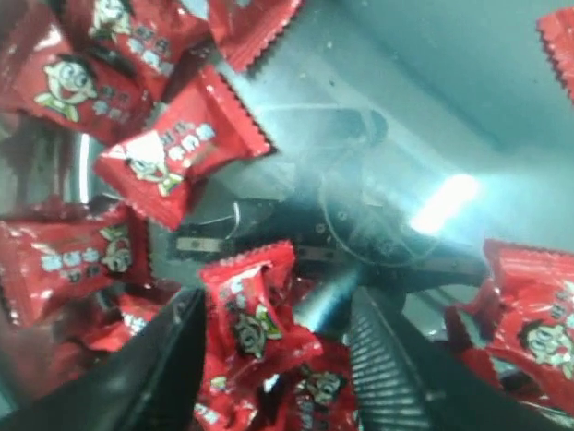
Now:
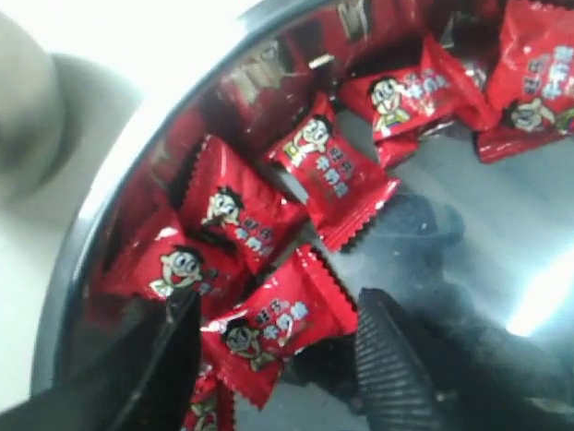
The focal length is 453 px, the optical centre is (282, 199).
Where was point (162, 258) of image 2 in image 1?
[46, 69]
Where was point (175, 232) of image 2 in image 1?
[58, 39]
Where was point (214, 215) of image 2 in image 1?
[102, 22]
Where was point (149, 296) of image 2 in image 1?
[37, 113]
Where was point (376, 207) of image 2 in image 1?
[281, 23]
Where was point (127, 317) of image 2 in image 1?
[14, 141]
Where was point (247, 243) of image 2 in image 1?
[143, 57]
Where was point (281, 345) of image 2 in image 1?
[187, 165]
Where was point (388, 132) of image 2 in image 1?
out of view
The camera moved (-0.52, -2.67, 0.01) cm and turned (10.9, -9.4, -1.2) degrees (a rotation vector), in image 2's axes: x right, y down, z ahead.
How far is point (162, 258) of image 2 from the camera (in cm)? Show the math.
Same point in image 1: (46, 69)
Lens distortion: small
Corrected for the turn = (46, 69) rotated by (-10.9, 9.4, 1.2) degrees = (142, 160)
Shift in y = 160 - 258 = -98 px
Pixels from centre = 160 - 199 = -39 px
Depth = (focal length · move down - pixels from centre · move ahead) / shift = (453 · (-2.67) - (-39) · 0.01) / (-98) = (-1209.51 - (-0.39)) / (-98) = -1209.12 / (-98) = 12.3 cm
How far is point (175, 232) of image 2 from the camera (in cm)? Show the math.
Same point in image 1: (58, 39)
Lens distortion: small
Corrected for the turn = (58, 39) rotated by (-10.9, 9.4, 1.2) degrees = (154, 134)
Shift in y = 134 - 232 = -98 px
Pixels from centre = 134 - 199 = -65 px
Depth = (focal length · move down - pixels from centre · move ahead) / shift = (453 · (-2.67) - (-65) · 0.01) / (-98) = (-1209.51 - (-0.65)) / (-98) = -1208.86 / (-98) = 12.3 cm
